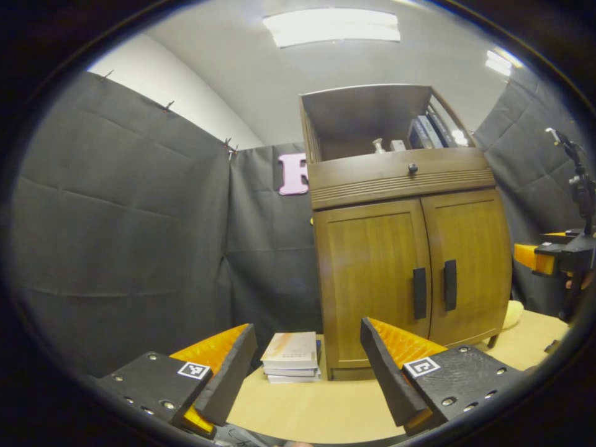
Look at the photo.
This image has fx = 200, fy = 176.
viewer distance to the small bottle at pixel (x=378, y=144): 62.2 cm.
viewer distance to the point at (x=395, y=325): 34.1 cm.
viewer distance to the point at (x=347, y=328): 36.0 cm.
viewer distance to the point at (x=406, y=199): 36.9 cm.
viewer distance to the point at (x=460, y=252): 32.5 cm.
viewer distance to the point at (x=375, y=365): 8.3 cm.
